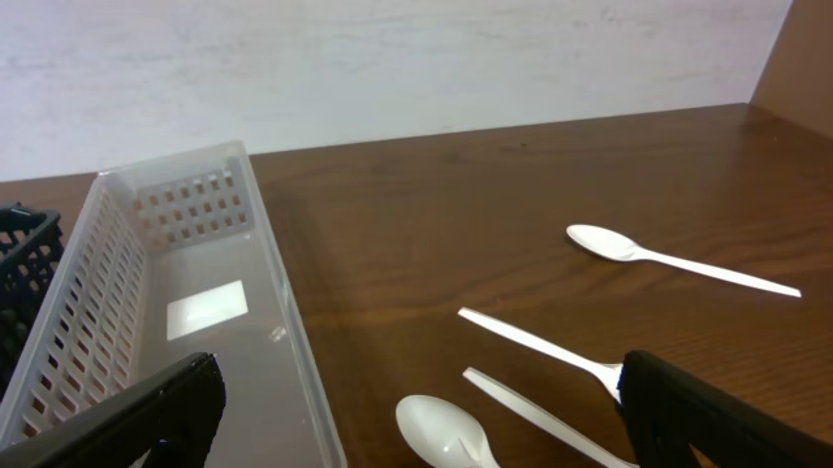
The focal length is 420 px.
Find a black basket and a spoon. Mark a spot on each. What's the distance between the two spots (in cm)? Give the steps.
Black basket: at (24, 248), depth ≈ 28.4 cm
Spoon: at (444, 434), depth ≈ 24.2 cm
Offset in the image plane ≈ 30.1 cm
Depth offset = 28.4 - 24.2 = 4.2 cm
Total distance = √(offset in the image plane² + depth offset²) = √(30.1² + 4.2²) = 30.4 cm
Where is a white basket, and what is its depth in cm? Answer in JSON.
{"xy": [172, 241], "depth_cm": 40.7}
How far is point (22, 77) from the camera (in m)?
0.49
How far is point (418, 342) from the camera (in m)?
0.30
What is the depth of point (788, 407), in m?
0.24
